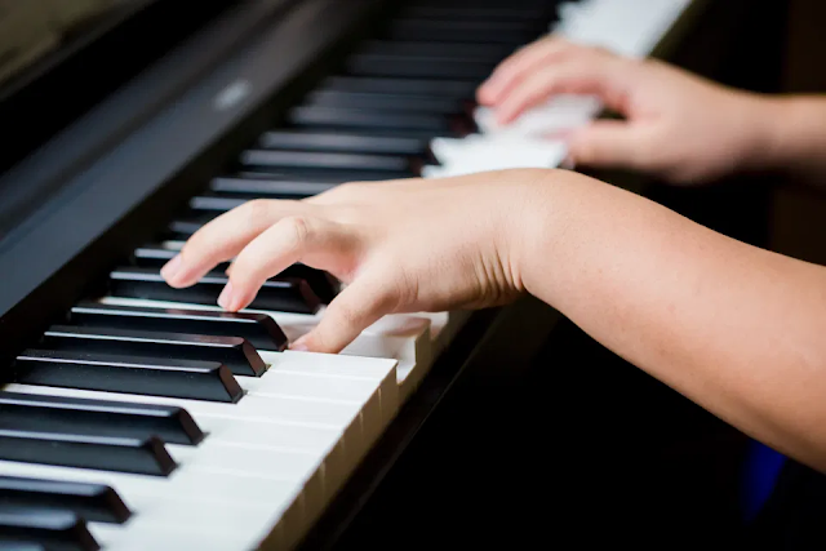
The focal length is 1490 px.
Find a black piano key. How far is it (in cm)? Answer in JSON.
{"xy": [128, 374], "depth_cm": 54.2}
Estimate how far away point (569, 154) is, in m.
0.705
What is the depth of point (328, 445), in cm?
50.1
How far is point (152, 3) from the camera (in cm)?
73.9
